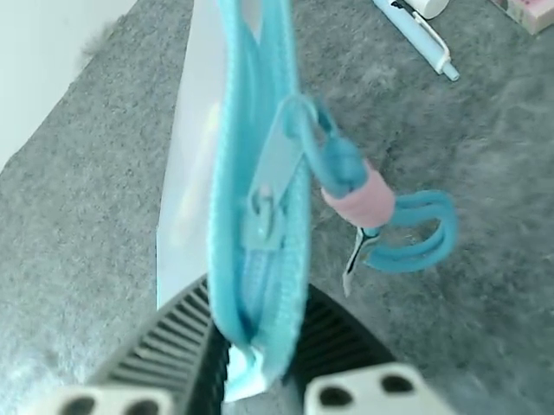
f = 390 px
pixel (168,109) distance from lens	32.6 centimetres
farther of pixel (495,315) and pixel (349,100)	Pixel (349,100)
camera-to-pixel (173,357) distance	8.6 centimetres
